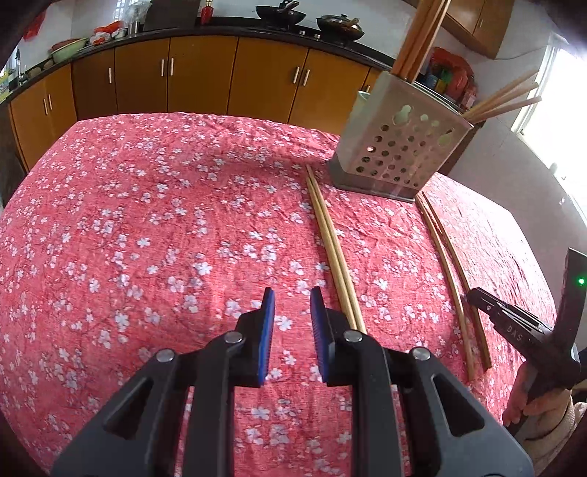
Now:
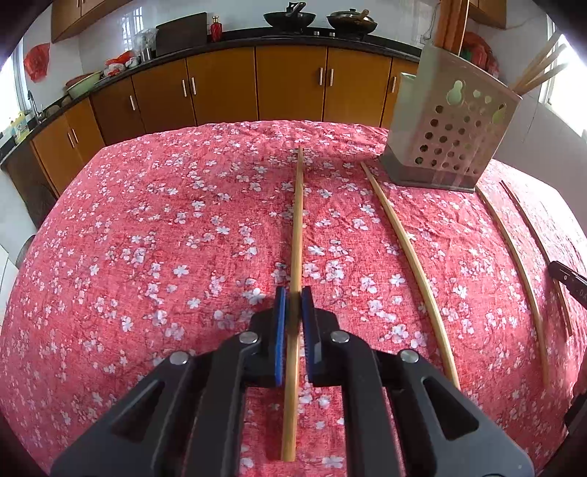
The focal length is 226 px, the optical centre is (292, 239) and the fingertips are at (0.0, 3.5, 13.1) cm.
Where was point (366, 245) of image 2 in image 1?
[298, 236]
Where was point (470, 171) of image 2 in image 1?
[411, 184]
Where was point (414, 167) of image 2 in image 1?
[354, 174]
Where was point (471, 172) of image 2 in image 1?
[411, 184]
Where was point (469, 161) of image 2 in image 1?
[410, 175]
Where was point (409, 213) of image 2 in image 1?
[342, 214]
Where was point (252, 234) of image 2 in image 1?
[205, 217]
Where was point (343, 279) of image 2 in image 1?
[275, 260]
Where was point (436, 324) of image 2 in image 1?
[352, 306]
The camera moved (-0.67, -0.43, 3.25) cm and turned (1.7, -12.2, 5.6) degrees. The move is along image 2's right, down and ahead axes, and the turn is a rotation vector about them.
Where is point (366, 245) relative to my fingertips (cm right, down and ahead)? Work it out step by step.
In image 1: (298, 236)
Lens distortion: too large to triangulate
Depth by eye ≈ 15.5 cm
Right of the camera = (x - centre x) · depth / focal length = (366 - 292) · 15.5 / 226 = 5.1 cm
Down from the camera = (y - centre y) · depth / focal length = (245 - 239) · 15.5 / 226 = 0.4 cm
Offset = (right, down, depth) - fingertips = (5.1, 0.4, 15.5) - (0.0, 3.5, 13.1) = (5.1, -3.1, 2.4) cm
Would the fingertips close on that exact spot? no
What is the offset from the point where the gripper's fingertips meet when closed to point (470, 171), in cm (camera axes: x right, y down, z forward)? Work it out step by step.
In image 1: (411, 184)
Lens distortion: too large to triangulate
Depth by eye ≈ 18.7 cm
Right of the camera ≈ 20.1 cm
Down from the camera ≈ -7.6 cm
Offset = (right, down, depth) - fingertips = (20.1, -7.6, 18.7) - (0.0, 3.5, 13.1) = (20.1, -11.1, 5.6) cm
Would the fingertips close on that exact spot? no
